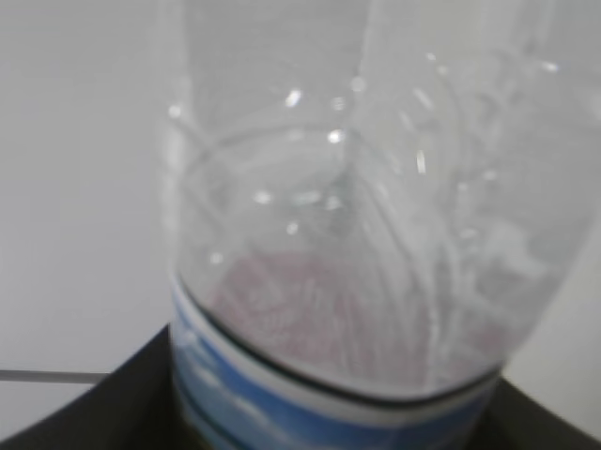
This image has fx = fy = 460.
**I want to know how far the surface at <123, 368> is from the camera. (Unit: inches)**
about 3.4 in

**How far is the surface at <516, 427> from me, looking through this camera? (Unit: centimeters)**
about 7.1 cm

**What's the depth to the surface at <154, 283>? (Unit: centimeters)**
about 35.3 cm

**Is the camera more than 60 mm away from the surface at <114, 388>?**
yes

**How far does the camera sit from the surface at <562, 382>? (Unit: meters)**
about 0.294 m

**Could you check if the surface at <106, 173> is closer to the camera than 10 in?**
no

